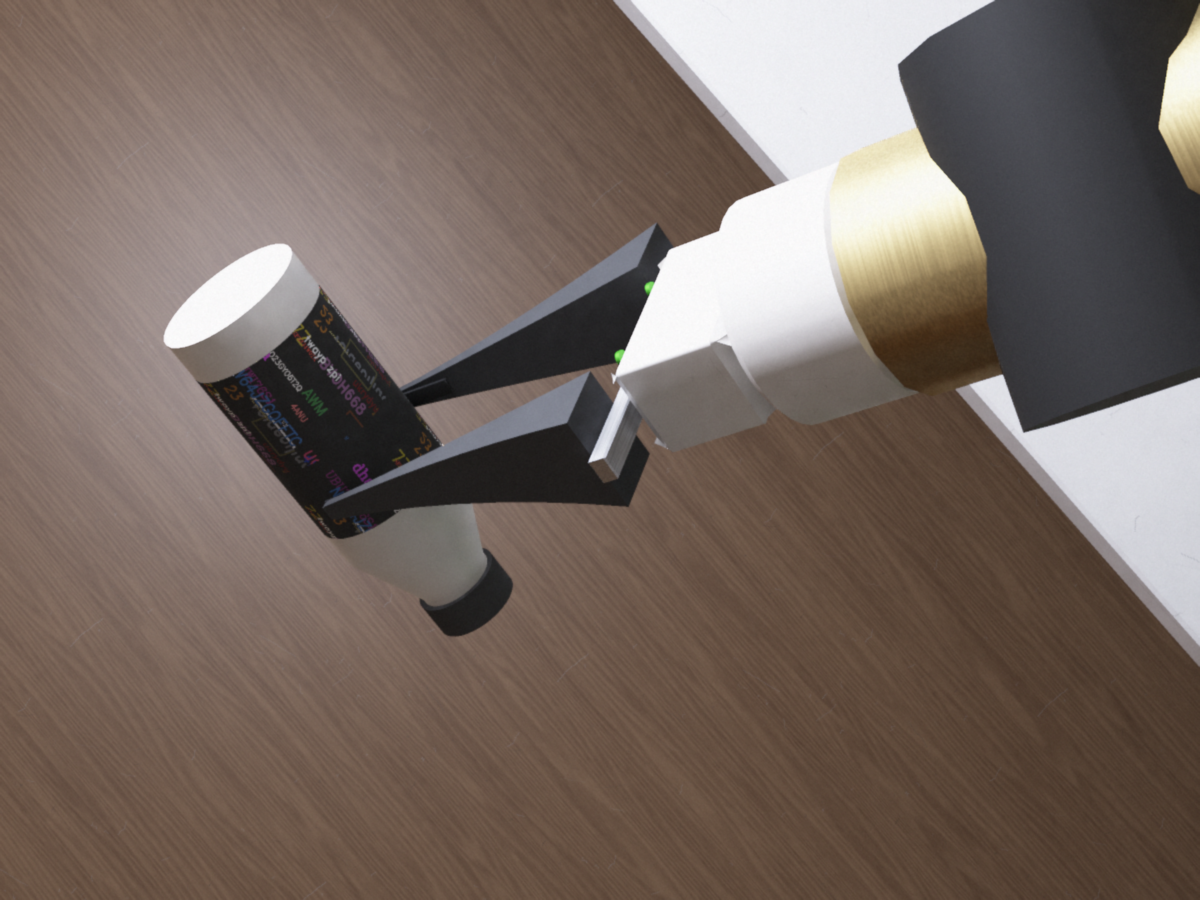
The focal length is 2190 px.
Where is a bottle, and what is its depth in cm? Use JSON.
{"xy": [332, 429], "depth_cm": 69.2}
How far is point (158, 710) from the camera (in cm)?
161.8
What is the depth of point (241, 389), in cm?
68.3
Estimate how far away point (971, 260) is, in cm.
56.5
